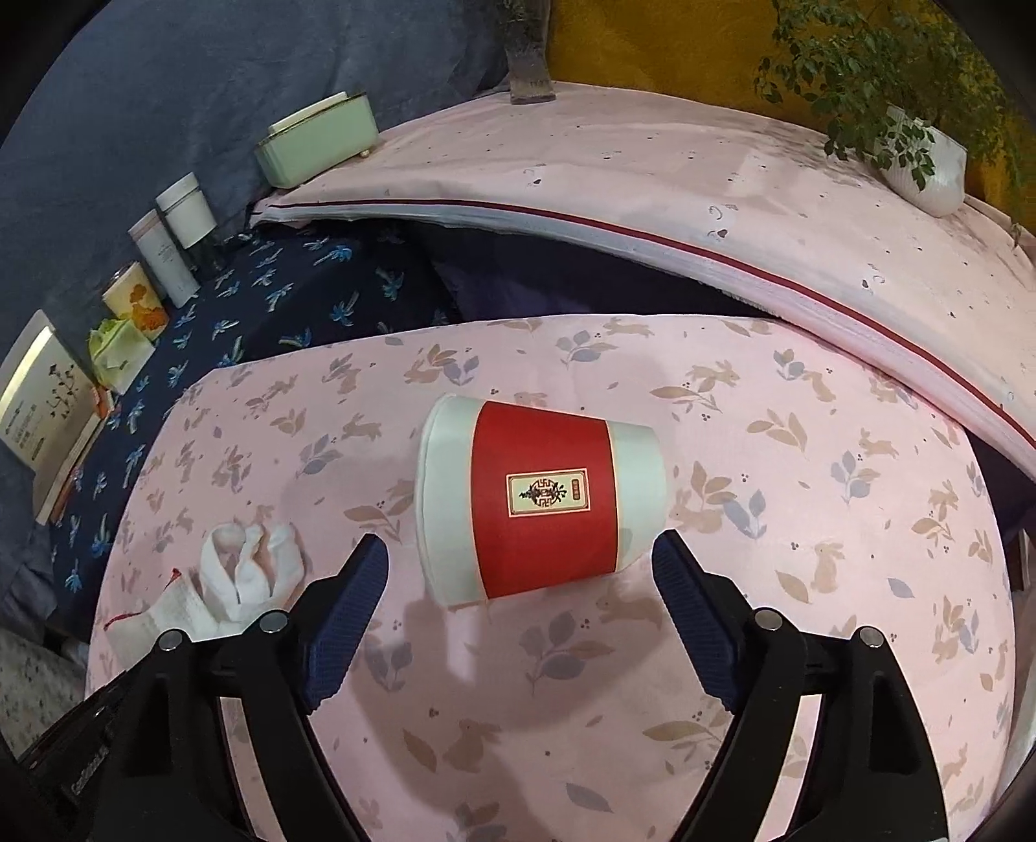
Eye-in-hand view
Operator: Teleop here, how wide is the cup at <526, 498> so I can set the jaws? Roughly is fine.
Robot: Roughly 0.09 meters
